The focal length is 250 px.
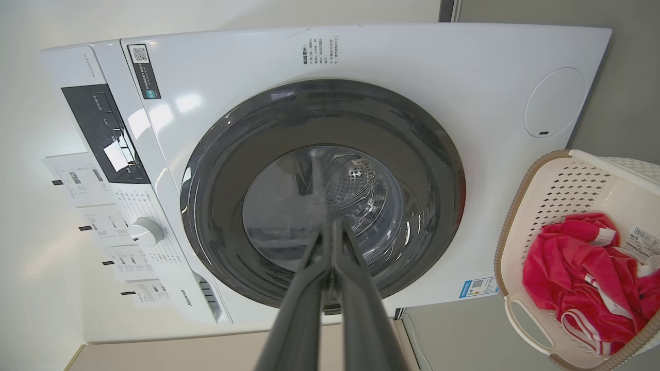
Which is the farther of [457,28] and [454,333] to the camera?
[454,333]

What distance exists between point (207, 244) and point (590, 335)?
0.67 m

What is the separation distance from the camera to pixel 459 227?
557mm

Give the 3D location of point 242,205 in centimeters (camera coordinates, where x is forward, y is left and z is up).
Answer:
(47.1, 16.5, -0.1)

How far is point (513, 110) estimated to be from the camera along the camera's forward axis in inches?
17.53

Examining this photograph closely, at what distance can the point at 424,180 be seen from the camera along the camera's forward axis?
461 mm

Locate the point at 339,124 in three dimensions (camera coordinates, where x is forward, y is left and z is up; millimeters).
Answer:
(401, -12, 128)

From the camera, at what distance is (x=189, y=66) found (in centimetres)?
38.1

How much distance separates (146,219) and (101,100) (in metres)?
0.23

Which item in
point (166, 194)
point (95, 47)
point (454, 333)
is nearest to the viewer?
point (95, 47)

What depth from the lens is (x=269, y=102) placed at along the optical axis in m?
0.37

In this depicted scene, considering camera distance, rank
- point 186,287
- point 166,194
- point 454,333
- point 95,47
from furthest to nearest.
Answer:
point 454,333, point 186,287, point 166,194, point 95,47

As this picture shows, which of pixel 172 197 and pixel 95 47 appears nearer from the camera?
pixel 95 47

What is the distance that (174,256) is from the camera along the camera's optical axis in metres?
0.58

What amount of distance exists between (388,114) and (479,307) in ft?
2.65

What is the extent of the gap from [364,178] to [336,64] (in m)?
0.21

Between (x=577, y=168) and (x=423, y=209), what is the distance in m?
0.25

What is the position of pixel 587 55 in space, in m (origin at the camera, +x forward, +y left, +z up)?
(0.413, -0.439, 0.258)

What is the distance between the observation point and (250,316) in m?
0.68

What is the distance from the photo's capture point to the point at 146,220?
0.53 m

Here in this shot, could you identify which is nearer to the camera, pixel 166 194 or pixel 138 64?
pixel 138 64

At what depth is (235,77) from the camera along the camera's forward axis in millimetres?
381

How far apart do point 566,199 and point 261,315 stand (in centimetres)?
71.9
